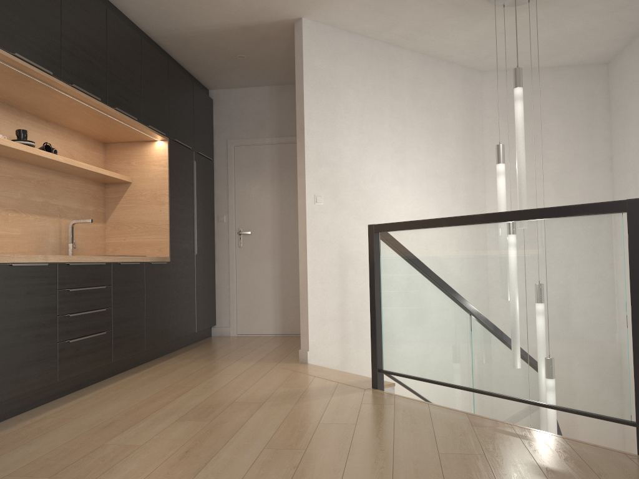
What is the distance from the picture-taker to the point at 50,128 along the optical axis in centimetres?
417

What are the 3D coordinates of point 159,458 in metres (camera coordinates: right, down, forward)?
(-0.65, 0.88, 2.23)

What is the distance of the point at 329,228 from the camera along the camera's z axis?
441 cm

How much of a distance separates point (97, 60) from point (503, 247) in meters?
2.89

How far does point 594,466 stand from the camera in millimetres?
2047

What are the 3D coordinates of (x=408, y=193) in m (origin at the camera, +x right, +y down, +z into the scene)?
(0.80, -0.41, 4.97)

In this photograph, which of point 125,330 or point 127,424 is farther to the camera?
point 125,330

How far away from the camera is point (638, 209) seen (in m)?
2.16

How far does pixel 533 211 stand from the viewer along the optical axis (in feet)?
8.29

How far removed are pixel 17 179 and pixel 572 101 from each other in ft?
16.5

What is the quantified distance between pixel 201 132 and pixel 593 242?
426cm

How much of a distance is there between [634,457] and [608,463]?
143 mm

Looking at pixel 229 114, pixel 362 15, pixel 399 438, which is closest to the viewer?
pixel 399 438

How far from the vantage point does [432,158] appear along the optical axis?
518 cm

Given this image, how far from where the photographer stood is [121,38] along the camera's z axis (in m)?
4.06

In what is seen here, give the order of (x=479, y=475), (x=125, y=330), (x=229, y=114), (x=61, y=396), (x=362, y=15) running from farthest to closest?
(x=229, y=114) → (x=362, y=15) → (x=125, y=330) → (x=61, y=396) → (x=479, y=475)

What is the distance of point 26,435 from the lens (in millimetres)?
2583

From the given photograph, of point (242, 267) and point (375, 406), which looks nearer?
point (375, 406)

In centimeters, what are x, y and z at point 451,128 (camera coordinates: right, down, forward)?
(128, -108, 537)

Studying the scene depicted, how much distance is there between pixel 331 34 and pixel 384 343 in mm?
2607

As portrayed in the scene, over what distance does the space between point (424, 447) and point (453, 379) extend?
26.9 inches

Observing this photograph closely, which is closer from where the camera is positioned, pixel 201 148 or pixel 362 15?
pixel 362 15

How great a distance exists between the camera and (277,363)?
4.26 metres
